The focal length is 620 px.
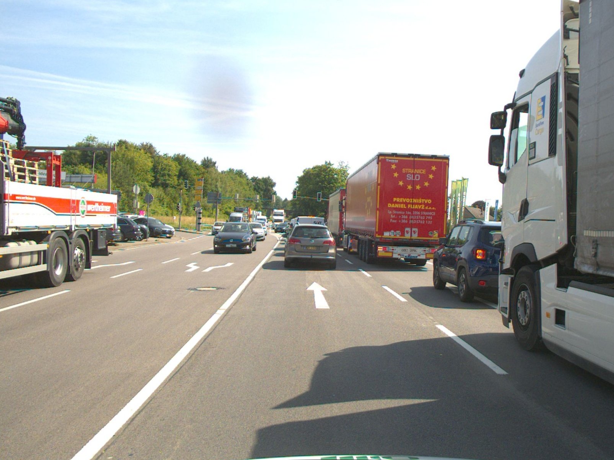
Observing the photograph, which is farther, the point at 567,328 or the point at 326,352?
the point at 326,352

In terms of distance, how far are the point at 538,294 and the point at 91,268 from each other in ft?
40.7

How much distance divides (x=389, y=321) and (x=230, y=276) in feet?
27.0

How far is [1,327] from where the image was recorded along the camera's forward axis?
29.5 feet

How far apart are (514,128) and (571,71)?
1.70 m

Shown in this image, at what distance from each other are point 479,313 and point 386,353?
3.97 meters

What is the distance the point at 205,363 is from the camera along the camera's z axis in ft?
22.1

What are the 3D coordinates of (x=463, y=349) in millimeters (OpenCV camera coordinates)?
(1930, 1402, 7571)

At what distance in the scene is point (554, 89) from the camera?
7.05 metres

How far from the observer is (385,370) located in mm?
6451

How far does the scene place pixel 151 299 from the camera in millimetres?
12130

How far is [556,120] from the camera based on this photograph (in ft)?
22.8

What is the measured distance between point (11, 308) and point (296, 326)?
5.28m

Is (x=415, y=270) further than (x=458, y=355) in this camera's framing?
Yes

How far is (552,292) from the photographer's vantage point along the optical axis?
6.89 metres

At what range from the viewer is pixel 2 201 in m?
12.4

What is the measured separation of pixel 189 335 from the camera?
8.44 m

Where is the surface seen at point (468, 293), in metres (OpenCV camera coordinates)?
(3.26, 1.21, 12.38)

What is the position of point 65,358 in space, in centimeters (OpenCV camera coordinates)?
(-269, 137, 706)

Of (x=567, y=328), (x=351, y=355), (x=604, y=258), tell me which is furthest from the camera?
(x=351, y=355)

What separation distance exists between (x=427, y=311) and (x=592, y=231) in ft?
17.5

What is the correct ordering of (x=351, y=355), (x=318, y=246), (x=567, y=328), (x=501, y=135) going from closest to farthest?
(x=567, y=328), (x=351, y=355), (x=501, y=135), (x=318, y=246)

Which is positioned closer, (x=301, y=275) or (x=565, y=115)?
(x=565, y=115)
